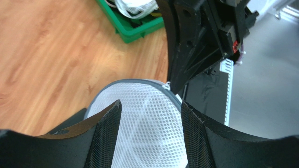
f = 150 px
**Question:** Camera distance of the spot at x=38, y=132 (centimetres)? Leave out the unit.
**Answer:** 30.0

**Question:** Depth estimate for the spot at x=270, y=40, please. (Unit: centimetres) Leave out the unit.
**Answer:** 53.4

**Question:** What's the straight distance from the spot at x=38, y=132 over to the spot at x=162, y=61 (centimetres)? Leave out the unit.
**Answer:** 32.1

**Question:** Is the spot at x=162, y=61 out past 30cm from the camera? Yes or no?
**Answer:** yes

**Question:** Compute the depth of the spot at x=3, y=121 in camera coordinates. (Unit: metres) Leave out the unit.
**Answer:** 0.294

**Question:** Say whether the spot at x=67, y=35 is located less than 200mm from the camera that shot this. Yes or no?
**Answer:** no

